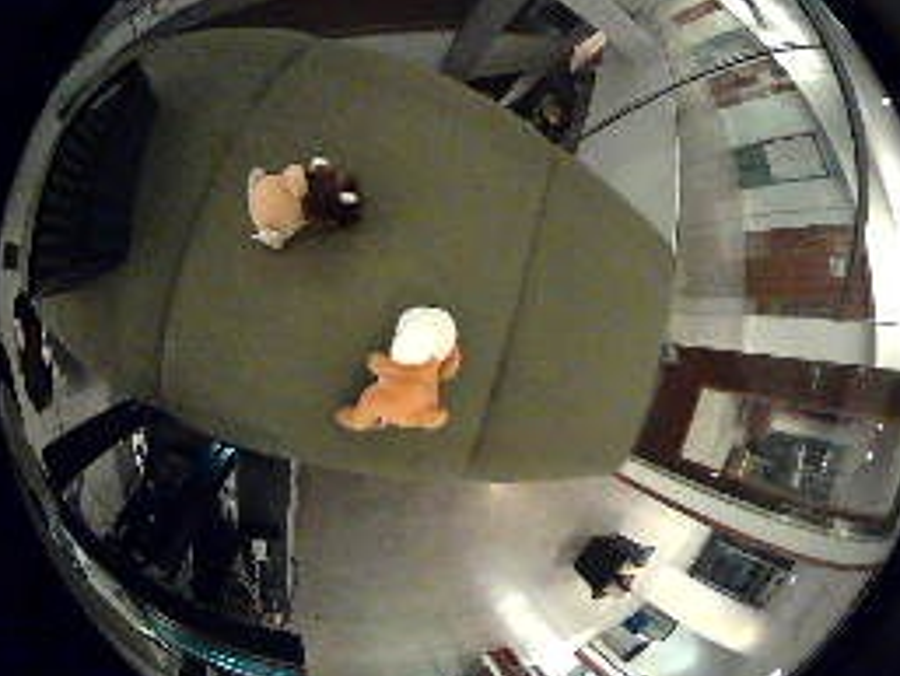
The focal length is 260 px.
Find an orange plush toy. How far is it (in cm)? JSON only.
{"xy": [425, 362], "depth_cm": 31.6}
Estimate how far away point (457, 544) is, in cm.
96.5
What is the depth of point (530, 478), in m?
0.52
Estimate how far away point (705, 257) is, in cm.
141.6
